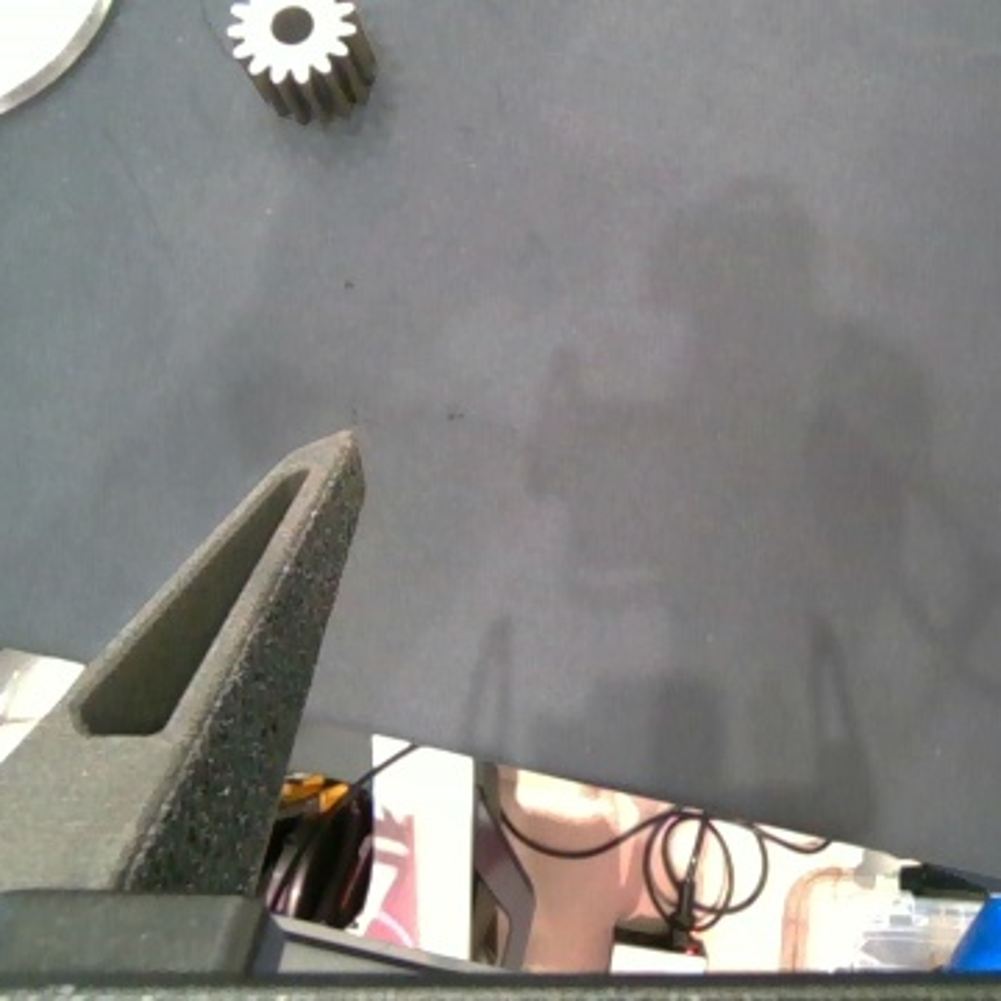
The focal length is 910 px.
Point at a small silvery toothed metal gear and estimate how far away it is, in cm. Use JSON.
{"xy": [304, 51], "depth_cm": 29.4}
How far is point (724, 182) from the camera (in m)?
0.312
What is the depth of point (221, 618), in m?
0.095
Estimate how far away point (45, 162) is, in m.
0.315
